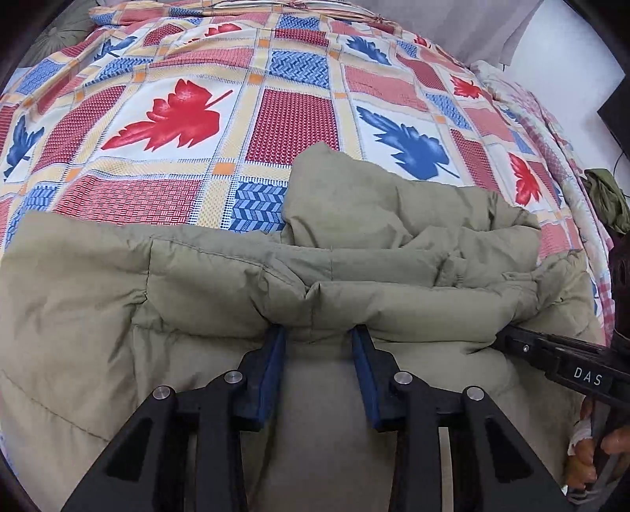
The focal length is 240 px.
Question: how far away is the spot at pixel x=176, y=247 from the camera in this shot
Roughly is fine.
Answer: approx. 10 centimetres

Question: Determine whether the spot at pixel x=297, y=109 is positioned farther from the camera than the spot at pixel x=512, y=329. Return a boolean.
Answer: true

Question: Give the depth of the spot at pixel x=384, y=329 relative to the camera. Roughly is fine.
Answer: approx. 11 centimetres

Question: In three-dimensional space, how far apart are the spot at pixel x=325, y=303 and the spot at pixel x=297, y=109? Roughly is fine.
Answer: approx. 26 centimetres

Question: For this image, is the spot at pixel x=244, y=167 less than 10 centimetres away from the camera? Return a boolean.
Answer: false

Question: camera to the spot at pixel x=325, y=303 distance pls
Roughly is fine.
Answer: approx. 10 centimetres

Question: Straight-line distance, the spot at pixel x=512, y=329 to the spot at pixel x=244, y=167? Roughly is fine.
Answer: approx. 24 centimetres

